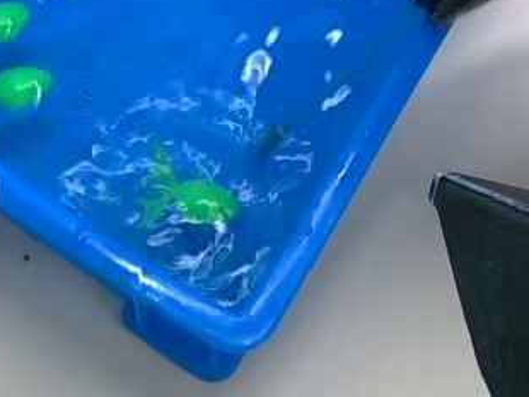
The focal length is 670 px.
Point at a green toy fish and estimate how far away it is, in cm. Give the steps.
Location: (207, 203)
Endpoints: (156, 186), (236, 200)
Size in pixels = sqrt((236 - 156)^2 + (200 - 186)^2) = 81 px
Actual size ≈ 3.0 cm
Distance from the camera = focal length * actual size / size in pixels = 670 * 3.0 / 81 = 24.8 cm
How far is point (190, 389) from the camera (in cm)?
22.6
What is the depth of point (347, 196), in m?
0.20
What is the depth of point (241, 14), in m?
0.29
